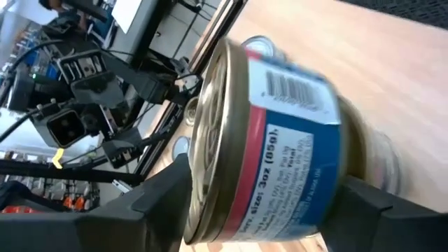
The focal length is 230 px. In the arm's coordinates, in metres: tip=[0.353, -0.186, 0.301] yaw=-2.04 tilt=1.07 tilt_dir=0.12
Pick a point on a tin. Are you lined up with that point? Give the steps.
Tin: pixel (268, 150)
Going straight down, the gripper lands at: (396, 212)
Error right in the picture ≈ 0.029 m (as if seen from straight overhead; perspective puts the point's pixel left of the landing spot)
Error up in the picture ≈ -0.007 m (as if seen from straight overhead; perspective puts the point's pixel above the landing spot)
Picture right, in the arm's axes = (cos(yaw), sin(yaw)) = (cos(-2.04), sin(-2.04)) = (-0.452, -0.892)
Picture up, in the arm's axes = (-sin(yaw), cos(yaw)) = (0.892, -0.452)
Move = error right × picture right + error up × picture up = 0.029 × (-0.452, -0.892) + (-0.007) × (0.892, -0.452) = (-0.019, -0.023) m
New position = tip + move = (0.353, -0.186) + (-0.019, -0.023) = (0.334, -0.209) m
Distance to move = √((-0.019)² + (-0.023)²) = 0.030 m
Lined up (within 0.02 m)? 0.030 ≥ 0.02, so no
